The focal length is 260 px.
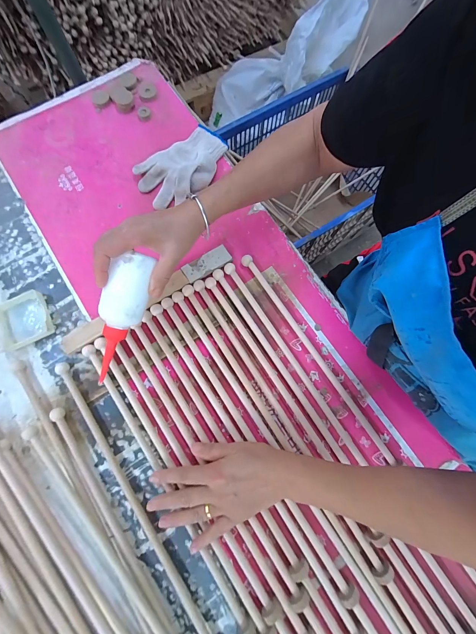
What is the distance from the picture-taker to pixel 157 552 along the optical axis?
365 millimetres

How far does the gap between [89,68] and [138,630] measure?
1.54m

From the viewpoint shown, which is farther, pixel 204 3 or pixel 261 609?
pixel 204 3

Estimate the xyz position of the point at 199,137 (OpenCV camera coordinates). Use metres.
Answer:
(-0.072, -0.338, 0.473)

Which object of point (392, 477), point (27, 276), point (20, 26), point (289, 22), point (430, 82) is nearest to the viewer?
point (430, 82)

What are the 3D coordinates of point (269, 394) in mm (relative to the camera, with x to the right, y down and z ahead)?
(48, 117, 406)

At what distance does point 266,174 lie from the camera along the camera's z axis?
34.0 cm

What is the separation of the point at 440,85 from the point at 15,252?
1.975 ft

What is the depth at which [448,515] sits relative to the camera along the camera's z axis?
0.836ft

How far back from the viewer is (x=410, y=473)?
11.65 inches

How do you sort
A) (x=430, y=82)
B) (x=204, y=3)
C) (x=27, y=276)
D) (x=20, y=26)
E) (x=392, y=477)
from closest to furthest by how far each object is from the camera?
(x=430, y=82)
(x=392, y=477)
(x=27, y=276)
(x=20, y=26)
(x=204, y=3)

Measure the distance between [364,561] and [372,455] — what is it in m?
0.13

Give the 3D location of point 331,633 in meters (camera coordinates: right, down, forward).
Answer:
(0.117, 0.392, 0.342)

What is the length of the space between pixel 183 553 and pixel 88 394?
25.6 cm

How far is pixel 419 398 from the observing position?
34.6cm

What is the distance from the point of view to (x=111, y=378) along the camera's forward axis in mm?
405

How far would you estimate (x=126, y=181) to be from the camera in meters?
0.47

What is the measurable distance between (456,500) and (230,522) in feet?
0.83

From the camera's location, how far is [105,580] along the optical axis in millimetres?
360

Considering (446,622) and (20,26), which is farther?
(20,26)

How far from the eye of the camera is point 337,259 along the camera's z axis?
1.11 meters

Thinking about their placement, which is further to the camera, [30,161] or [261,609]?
[30,161]

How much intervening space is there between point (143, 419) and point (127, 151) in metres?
0.48
